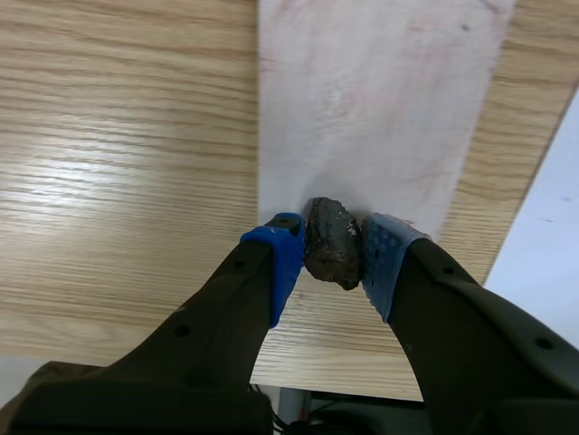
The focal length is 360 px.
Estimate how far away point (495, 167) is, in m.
0.12
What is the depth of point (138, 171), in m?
0.12
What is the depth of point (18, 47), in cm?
10.5
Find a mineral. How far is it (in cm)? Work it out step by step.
Position in the image: (332, 237)
Edge pixels: (306, 244), (361, 244)
Size in pixels = 361 − 306 = 55 px
True size ≈ 2.0 cm
Depth = focal length × true size / size in pixels = 360 × 2.0 / 55 = 13.1 cm
